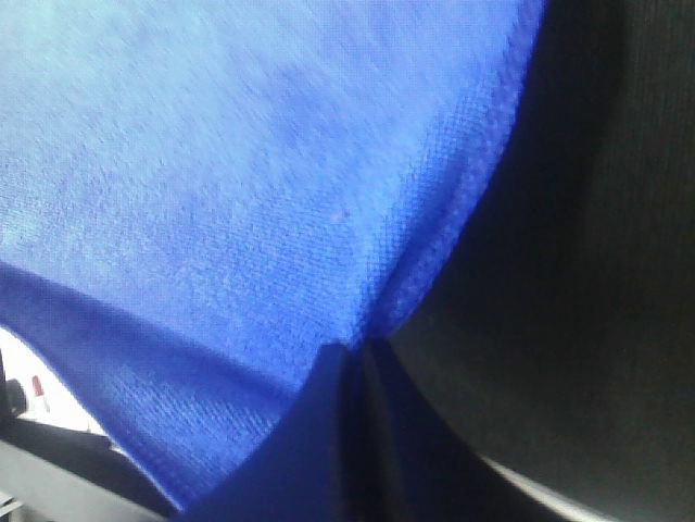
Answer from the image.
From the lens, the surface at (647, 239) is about 141 mm away.
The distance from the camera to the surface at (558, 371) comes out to 163 mm.
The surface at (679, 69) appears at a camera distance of 128 mm.
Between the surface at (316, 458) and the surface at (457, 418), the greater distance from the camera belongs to the surface at (457, 418).
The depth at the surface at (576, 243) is 152 mm.
